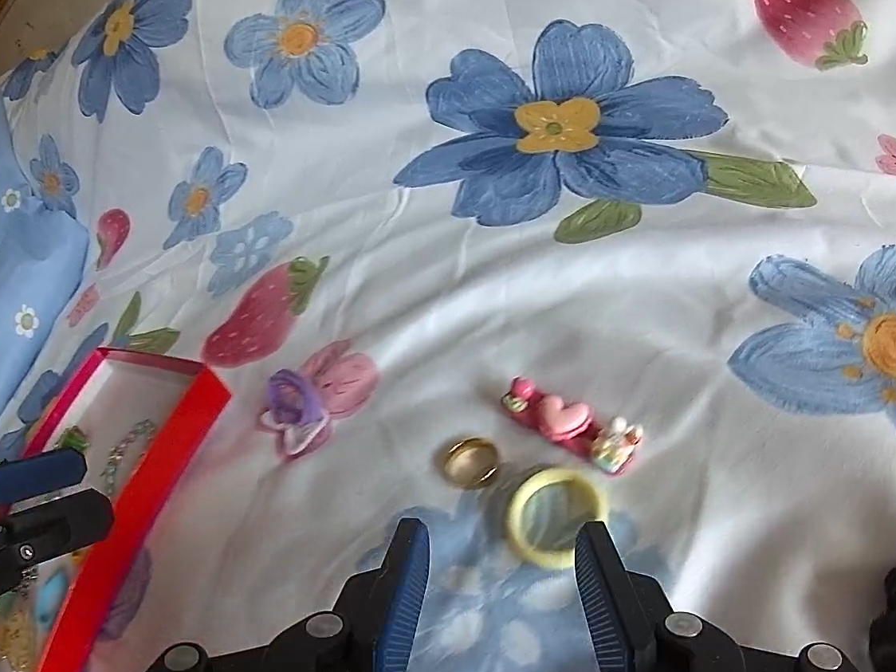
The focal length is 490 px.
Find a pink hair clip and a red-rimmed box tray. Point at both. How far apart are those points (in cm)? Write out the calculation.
Pink hair clip: pixel (567, 425), depth ≈ 19.0 cm
Red-rimmed box tray: pixel (120, 389), depth ≈ 31.3 cm
Offset across the image ≈ 33.3 cm
Depth offset = 31.3 - 19.0 = 12.3 cm
Total distance = √(offset across the image² + depth offset²) = √(33.3² + 12.3²) = 35.5 cm
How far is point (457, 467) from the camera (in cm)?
20.2
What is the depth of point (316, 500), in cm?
21.3
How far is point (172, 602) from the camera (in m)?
0.185
